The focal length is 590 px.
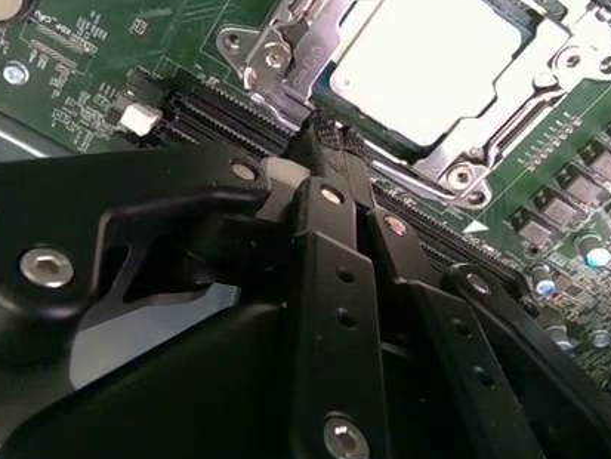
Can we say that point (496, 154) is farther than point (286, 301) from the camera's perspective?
Yes

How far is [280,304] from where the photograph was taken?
0.296 feet

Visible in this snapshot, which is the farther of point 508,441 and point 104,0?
point 104,0

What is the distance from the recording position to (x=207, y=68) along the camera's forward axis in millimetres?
174

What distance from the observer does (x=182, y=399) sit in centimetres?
6.8

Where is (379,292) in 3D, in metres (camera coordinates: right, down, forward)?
(0.013, 0.011, 0.108)

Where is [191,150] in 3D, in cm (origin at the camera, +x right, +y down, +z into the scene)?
(-2.1, -1.5, 10.7)

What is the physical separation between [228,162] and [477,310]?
0.054m

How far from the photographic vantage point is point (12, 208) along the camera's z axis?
75mm

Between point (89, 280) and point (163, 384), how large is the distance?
0.051 feet

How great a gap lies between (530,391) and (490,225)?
108 mm

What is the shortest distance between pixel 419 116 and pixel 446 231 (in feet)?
0.161

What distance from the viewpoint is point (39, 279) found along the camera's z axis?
6.8 cm

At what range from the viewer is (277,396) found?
0.234ft

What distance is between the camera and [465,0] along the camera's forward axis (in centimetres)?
15.1

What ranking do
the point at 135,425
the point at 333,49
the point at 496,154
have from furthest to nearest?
the point at 496,154 > the point at 333,49 > the point at 135,425

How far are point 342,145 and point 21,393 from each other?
0.332 feet

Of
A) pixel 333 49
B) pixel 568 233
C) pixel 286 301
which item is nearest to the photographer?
pixel 286 301

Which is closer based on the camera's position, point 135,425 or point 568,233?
point 135,425

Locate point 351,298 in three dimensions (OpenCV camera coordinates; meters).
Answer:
(0.007, 0.010, 0.089)

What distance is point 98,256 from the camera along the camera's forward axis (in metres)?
0.076

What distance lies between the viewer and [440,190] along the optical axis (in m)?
0.192
